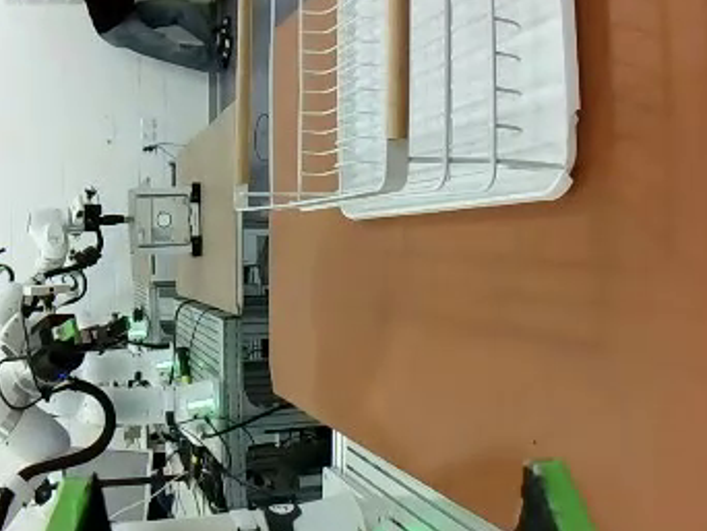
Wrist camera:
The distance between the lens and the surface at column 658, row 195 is 0.4 m.
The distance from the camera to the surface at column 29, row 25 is 4.2 m.
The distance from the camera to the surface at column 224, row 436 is 2.2 m.
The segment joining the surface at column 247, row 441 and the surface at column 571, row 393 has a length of 1.8 m.
